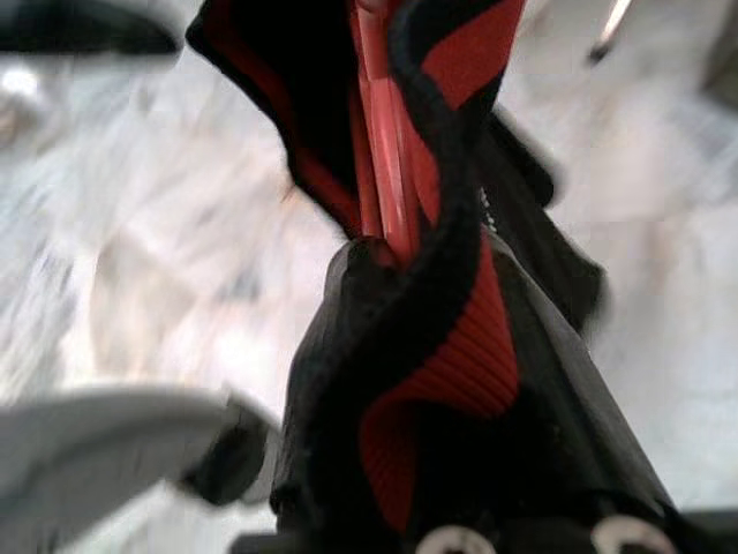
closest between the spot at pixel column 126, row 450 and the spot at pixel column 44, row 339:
the spot at pixel column 126, row 450
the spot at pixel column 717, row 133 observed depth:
79.5 cm
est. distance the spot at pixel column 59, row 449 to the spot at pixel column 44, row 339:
104.1 cm
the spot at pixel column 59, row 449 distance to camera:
27.4 cm
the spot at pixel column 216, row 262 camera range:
102.0 cm
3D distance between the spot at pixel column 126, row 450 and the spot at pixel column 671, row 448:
67.7 cm
